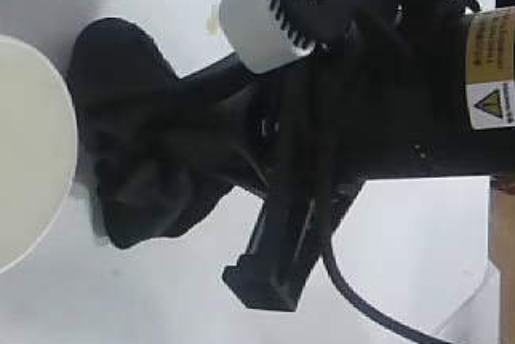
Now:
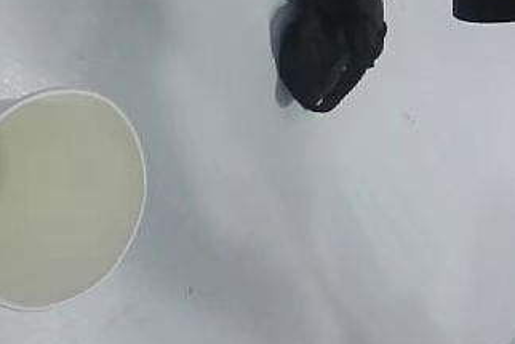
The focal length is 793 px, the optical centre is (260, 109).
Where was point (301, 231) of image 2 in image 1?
[234, 212]
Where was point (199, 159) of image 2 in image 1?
hidden
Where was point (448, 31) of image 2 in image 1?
hidden
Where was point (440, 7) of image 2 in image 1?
out of view
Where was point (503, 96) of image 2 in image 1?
hidden
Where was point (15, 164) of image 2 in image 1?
out of view
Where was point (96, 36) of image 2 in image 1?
out of view
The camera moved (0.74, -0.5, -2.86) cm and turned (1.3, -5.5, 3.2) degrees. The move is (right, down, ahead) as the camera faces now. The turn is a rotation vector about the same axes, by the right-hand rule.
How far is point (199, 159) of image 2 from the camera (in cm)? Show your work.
Same point in image 1: hidden, so can't triangulate
Depth ≈ 41.4 cm
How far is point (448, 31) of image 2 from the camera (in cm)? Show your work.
Same point in image 1: hidden, so can't triangulate
Depth ≈ 61.1 cm
